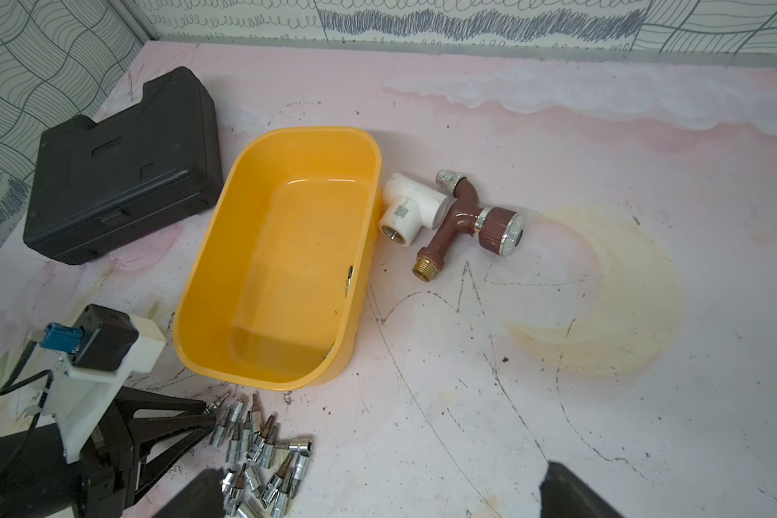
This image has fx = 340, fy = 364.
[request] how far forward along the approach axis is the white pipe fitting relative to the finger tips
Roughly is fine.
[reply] 265 mm
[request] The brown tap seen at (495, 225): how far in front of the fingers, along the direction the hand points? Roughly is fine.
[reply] 230 mm
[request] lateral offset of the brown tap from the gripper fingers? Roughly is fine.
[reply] right by 101 mm
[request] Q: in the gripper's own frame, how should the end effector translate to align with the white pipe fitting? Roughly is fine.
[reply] right by 36 mm, up by 9 mm
